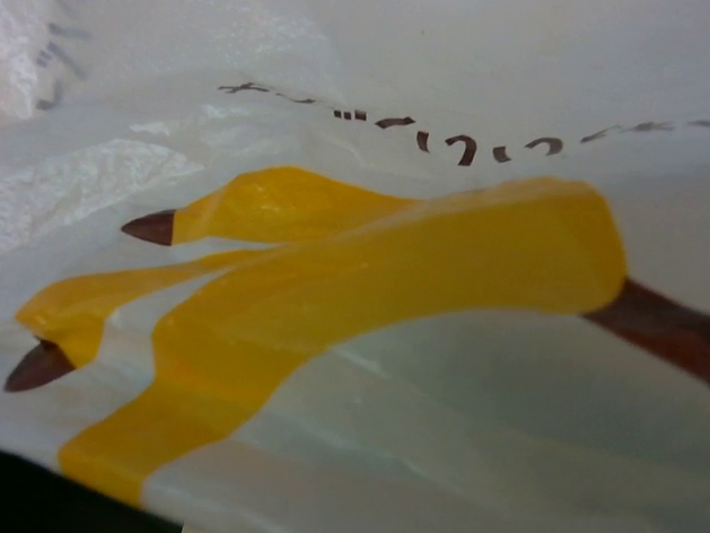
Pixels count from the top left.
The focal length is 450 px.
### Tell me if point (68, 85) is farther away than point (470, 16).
Yes

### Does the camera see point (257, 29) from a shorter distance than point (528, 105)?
No

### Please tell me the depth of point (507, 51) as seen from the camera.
0.186 m

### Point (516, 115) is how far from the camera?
0.182 m

